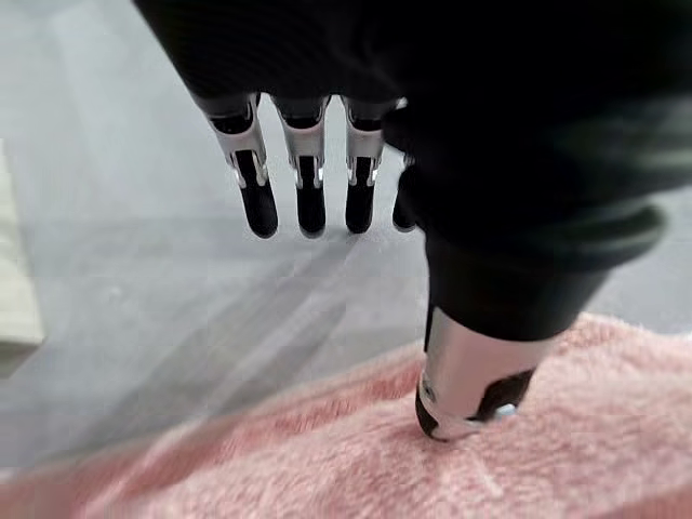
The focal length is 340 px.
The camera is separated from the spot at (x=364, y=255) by 16.9 cm.
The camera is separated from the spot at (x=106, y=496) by 13.6 cm.
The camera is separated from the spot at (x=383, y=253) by 16.9 cm.
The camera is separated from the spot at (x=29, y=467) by 14.3 cm.
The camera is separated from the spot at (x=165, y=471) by 13.8 cm.
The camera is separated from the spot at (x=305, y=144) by 14.0 cm.
